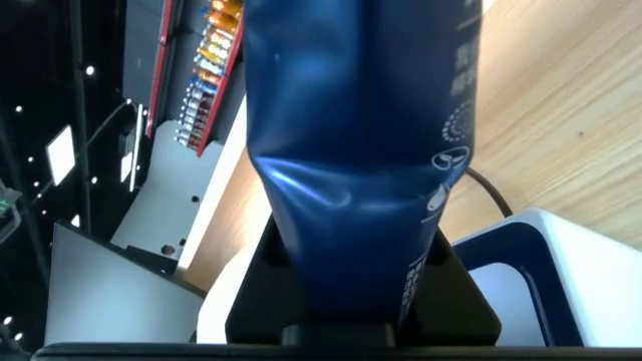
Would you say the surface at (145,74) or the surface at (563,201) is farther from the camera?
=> surface at (145,74)
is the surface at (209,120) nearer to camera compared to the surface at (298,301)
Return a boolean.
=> false
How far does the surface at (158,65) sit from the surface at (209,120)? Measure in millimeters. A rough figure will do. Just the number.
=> 408
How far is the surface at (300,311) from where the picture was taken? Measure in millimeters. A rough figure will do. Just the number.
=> 70
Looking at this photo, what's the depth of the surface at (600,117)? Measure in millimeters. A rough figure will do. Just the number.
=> 185
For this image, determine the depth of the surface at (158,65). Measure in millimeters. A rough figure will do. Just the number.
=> 1848
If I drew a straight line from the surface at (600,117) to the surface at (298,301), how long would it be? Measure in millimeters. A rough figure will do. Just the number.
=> 208
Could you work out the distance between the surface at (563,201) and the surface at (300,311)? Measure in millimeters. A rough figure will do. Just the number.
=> 186
